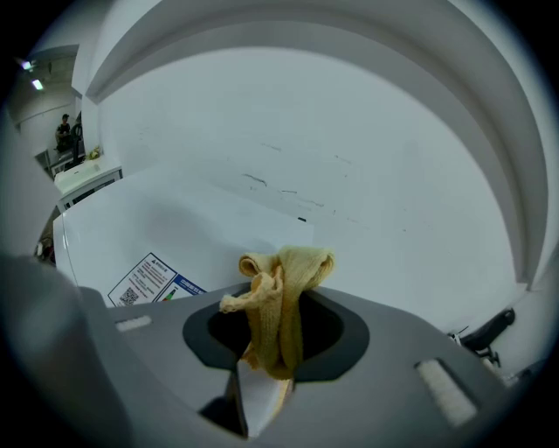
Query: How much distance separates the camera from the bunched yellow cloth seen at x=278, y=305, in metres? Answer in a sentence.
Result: From where the picture was taken, the bunched yellow cloth seen at x=278, y=305 is about 0.082 metres away.
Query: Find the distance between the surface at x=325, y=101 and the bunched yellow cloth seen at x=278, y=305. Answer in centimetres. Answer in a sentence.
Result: Measured in 3D, the distance from the surface at x=325, y=101 to the bunched yellow cloth seen at x=278, y=305 is 35.4 centimetres.
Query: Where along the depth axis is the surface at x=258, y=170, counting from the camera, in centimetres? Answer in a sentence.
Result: The surface at x=258, y=170 has a depth from the camera of 34.2 centimetres.
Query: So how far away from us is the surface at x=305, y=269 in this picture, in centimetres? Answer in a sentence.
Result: Along the camera's viewing axis, the surface at x=305, y=269 is 9.0 centimetres out.
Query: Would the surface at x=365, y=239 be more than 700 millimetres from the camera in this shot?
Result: No.
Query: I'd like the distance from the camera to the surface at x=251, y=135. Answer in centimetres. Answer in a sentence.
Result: The surface at x=251, y=135 is at a depth of 29.8 centimetres.
